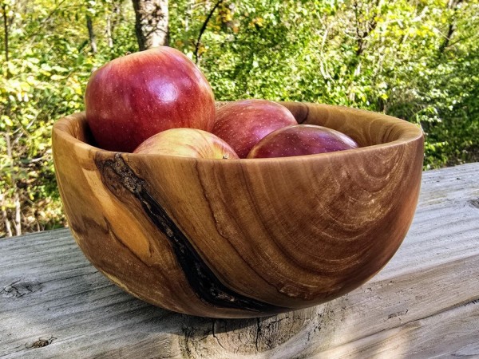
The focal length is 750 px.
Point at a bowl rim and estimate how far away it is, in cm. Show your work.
Location: (397, 124)
Edges: (52, 133), (422, 136)
Span in the image = sqrt((422 - 52)^2 + (136 - 133)^2) = 370 px
True span: about 22.7 cm
Distance from the camera = focal length * true span / span in the image = 750 * 22.7 / 370 = 46.0 cm
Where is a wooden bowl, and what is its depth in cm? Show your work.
Location: (244, 215)
Edges: (72, 227), (413, 205)
Span in the image = sqrt((413 - 72)^2 + (227 - 205)^2) = 342 px
True span: about 18.4 cm
Distance from the camera = focal length * true span / span in the image = 750 * 18.4 / 342 = 40.4 cm
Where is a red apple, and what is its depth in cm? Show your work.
Location: (147, 97)
Edges: (86, 112), (207, 83)
Span in the image = sqrt((207 - 86)^2 + (112 - 83)^2) = 124 px
True span: about 8.8 cm
Distance from the camera = focal length * true span / span in the image = 750 * 8.8 / 124 = 53.2 cm
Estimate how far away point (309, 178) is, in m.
0.383
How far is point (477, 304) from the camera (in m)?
0.575
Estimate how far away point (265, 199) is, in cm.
38.1
